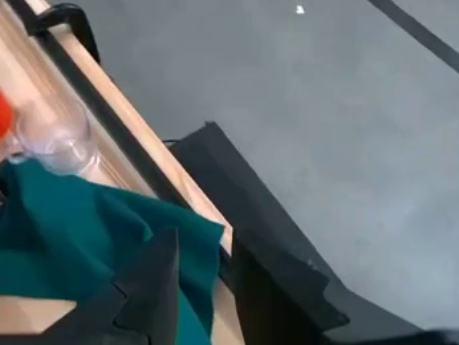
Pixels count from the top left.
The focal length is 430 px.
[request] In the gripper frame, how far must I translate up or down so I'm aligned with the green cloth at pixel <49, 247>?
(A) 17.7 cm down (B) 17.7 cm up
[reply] (A)
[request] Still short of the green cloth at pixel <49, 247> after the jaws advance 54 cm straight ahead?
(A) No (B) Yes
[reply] (A)
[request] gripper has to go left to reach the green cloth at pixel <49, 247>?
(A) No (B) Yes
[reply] (B)
